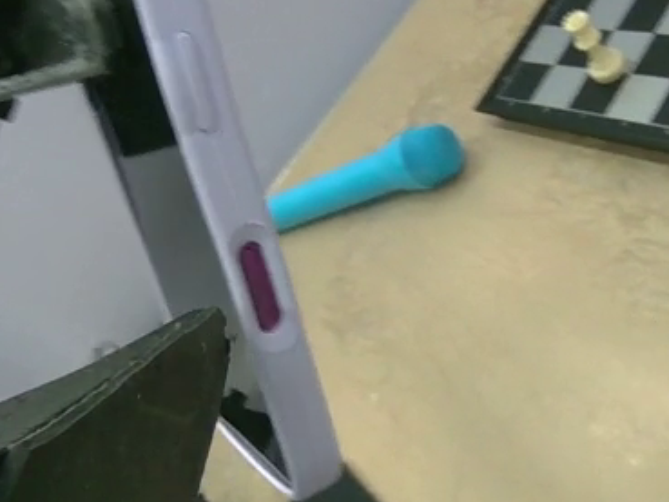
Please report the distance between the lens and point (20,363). Point (20,363) sits about 0.809 meters away.
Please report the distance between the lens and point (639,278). Point (639,278) sits about 0.449 meters away.
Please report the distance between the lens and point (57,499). Point (57,499) sits about 0.092 meters away.
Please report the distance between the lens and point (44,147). Point (44,147) sits about 0.739 meters away.
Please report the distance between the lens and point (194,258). Point (194,258) sits about 0.199 meters away.
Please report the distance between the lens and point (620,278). Point (620,278) sits about 0.458 meters away.
